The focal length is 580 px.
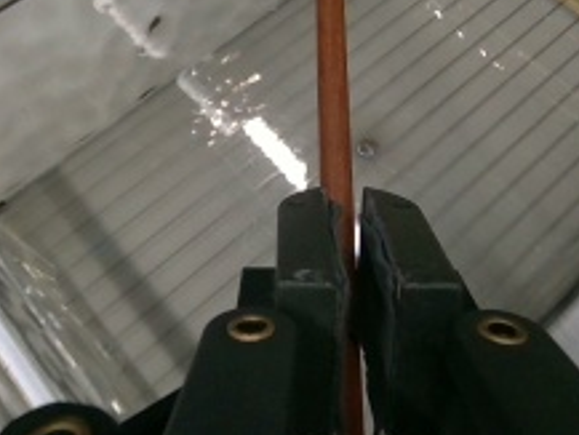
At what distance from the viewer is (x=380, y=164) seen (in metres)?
0.217

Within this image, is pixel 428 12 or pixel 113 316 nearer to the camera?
pixel 113 316

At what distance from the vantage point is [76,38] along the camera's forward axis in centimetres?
18.2

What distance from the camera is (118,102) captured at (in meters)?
0.219

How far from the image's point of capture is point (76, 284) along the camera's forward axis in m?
0.204

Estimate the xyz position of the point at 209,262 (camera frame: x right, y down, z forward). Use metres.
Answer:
(-0.028, 0.016, 0.206)

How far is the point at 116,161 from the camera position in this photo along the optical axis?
21.9 centimetres

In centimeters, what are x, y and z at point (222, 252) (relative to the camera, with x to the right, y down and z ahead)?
(-2.4, 1.2, 20.7)

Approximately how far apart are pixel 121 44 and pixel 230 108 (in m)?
0.048

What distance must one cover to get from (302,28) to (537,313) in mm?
142

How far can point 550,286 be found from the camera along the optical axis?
201 mm

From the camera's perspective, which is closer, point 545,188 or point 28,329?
point 28,329

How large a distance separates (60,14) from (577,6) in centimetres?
20.5

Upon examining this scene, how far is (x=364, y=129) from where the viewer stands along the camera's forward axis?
22.2cm

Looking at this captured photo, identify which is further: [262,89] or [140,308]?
[262,89]

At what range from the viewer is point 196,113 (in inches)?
8.87

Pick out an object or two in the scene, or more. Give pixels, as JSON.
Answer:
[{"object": "chopstick", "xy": [332, 33]}]

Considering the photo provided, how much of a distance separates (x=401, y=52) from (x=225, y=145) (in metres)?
0.082
